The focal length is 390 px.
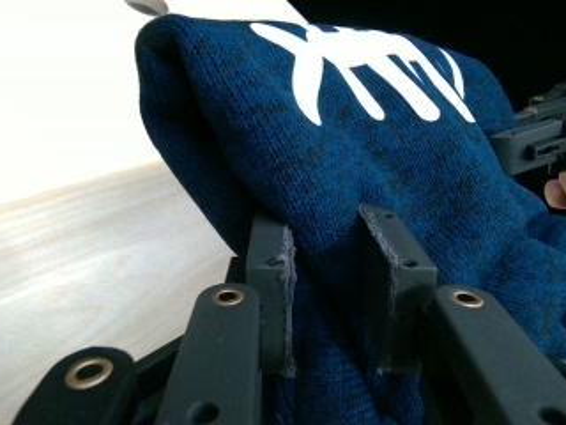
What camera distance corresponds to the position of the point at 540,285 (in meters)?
0.128

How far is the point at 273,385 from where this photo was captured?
8.5 centimetres

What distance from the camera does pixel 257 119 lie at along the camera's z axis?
87mm

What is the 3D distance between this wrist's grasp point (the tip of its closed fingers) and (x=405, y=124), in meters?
0.049

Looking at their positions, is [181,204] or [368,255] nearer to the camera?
[368,255]

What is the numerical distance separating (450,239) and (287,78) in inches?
2.86

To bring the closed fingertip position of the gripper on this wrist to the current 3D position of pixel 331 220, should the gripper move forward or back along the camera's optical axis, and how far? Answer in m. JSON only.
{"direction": "back", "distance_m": 0.019}

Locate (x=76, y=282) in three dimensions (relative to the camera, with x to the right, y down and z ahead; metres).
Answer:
(-0.121, 0.041, 0.228)

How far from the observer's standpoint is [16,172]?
24.9 cm

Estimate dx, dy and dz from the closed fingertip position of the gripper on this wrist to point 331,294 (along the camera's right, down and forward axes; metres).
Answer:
(0.000, 0.013, -0.017)

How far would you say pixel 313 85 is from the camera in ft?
0.336

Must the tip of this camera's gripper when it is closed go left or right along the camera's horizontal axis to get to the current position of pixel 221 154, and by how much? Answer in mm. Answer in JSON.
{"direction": "left", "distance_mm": 28}

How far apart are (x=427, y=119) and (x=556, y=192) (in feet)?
0.692

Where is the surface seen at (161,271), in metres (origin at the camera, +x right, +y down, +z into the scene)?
(-0.080, 0.039, 0.255)

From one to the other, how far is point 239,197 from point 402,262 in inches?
1.85

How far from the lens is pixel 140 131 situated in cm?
31.3

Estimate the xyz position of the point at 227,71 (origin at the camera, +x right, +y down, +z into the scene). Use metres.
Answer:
(-0.012, -0.031, 0.085)

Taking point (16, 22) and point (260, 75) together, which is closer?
point (260, 75)

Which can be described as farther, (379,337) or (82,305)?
(82,305)

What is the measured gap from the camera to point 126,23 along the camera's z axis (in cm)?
38.0

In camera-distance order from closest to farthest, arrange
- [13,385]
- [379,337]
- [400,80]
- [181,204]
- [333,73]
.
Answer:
1. [379,337]
2. [333,73]
3. [400,80]
4. [13,385]
5. [181,204]

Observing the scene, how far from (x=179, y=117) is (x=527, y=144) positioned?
0.618 feet

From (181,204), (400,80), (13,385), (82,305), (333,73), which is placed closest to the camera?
(333,73)

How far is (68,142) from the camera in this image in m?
0.277

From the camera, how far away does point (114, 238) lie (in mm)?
253

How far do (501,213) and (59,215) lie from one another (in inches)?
9.70

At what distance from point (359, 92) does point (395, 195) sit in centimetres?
3.4
